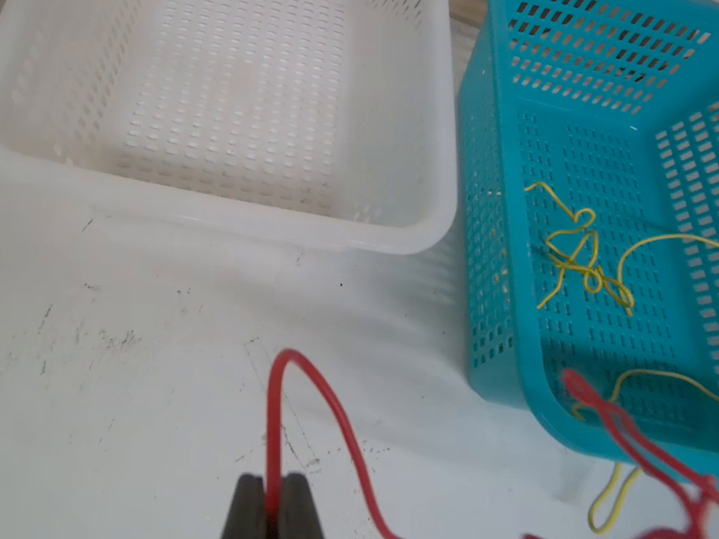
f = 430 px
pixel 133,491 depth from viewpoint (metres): 0.23
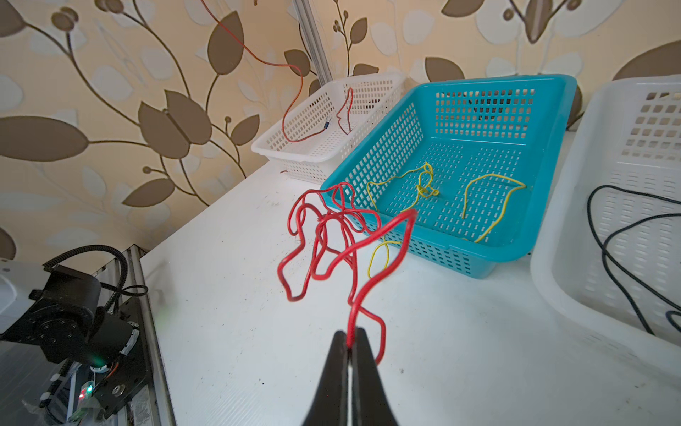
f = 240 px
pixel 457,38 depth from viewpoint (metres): 0.50
